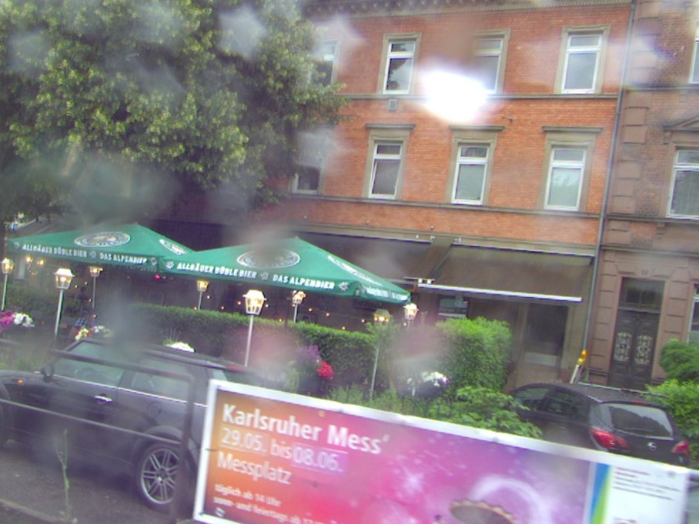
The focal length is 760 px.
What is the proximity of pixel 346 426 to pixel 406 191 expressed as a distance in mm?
15255

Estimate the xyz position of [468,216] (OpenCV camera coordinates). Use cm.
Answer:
(367, -136, 2564)

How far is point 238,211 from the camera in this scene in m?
23.1

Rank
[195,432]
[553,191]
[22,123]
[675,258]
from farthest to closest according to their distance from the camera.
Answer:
[553,191] → [675,258] → [22,123] → [195,432]

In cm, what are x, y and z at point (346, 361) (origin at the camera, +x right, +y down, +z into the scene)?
(-12, 236, 1900)

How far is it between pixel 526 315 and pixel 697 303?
14.7 feet

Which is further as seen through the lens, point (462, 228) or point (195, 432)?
point (462, 228)

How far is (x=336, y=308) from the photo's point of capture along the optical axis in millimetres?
26639

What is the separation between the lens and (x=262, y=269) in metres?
13.9

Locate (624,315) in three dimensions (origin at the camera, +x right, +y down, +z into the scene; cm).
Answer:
(785, 157, 2406)

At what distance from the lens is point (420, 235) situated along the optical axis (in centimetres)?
2605

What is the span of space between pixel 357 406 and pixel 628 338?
1445 cm

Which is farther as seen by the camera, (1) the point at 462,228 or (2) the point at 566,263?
(1) the point at 462,228

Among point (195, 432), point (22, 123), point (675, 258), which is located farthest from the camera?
point (675, 258)

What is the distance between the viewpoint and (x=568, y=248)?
80.8ft

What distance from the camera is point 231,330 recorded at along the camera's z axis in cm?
2005

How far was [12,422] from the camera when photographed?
7.40m

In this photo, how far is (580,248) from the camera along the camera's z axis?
24.5m

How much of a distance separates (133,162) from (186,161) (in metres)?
1.99

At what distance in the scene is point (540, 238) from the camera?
24.9 metres

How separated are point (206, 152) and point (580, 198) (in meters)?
11.6

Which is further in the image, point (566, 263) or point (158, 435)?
point (566, 263)

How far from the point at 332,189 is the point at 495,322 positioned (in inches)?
358
